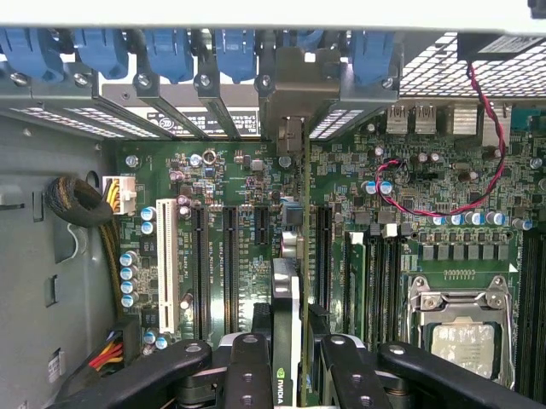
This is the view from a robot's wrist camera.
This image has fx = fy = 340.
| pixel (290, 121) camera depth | 15 centimeters. |
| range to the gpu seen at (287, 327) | 13 centimeters. |
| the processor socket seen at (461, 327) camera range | 23 centimeters. |
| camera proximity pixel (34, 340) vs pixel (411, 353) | Pixel (411, 353). |
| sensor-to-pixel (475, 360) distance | 23 centimeters. |
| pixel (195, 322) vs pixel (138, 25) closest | Pixel (138, 25). |
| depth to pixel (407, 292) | 23 centimeters. |
